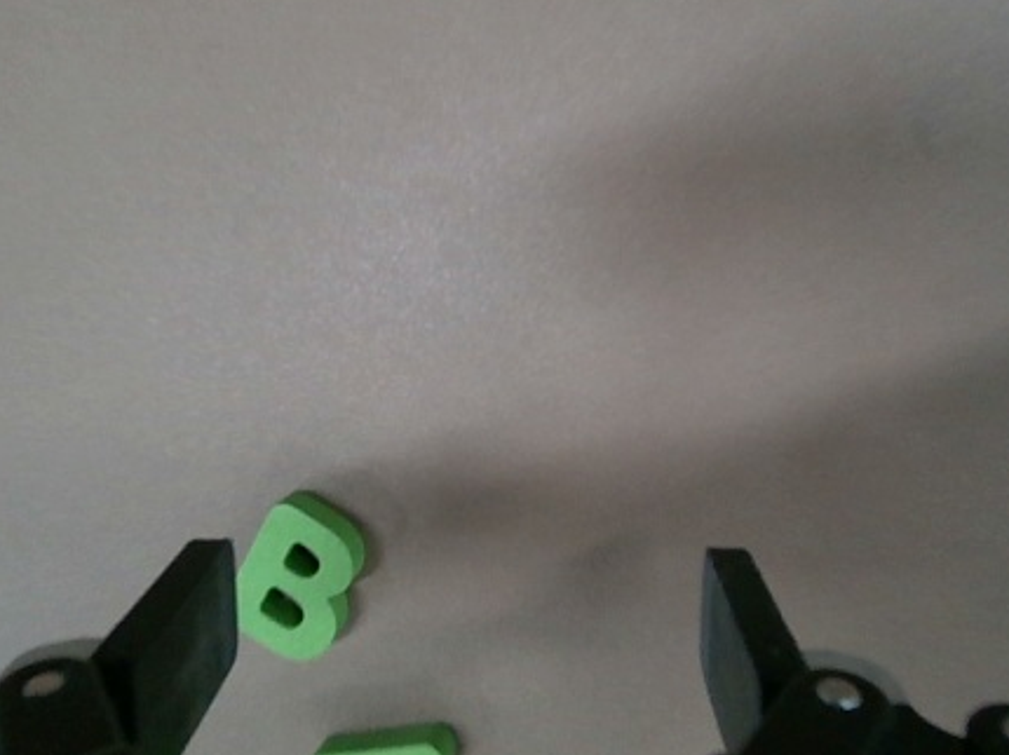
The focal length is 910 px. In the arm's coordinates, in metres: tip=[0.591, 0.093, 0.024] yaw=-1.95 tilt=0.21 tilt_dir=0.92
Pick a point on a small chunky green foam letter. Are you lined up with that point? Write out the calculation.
Small chunky green foam letter: pixel (308, 556)
Spot straight below the gripper: (504, 545)
Offset right in the image: about -0.045 m
Offset up in the image: about -0.004 m
Image right, in the arm's axes = (cos(yaw), sin(yaw)) = (cos(-1.95), sin(-1.95)) = (-0.370, -0.929)
Image up, in the arm's axes = (-sin(yaw), cos(yaw)) = (0.929, -0.370)
Move = offset right * image right + offset up * image up = -0.045 * (-0.370, -0.929) + (-0.004) * (0.929, -0.370) = (0.013, 0.043) m
Goal = tip + move = (0.591, 0.093) + (0.013, 0.043) = (0.604, 0.136) m
Length of the move = sqrt(0.013^2 + 0.043^2) = 0.045 m
Lined up (within 0.02 m)? 0.045 >= 0.02, so no
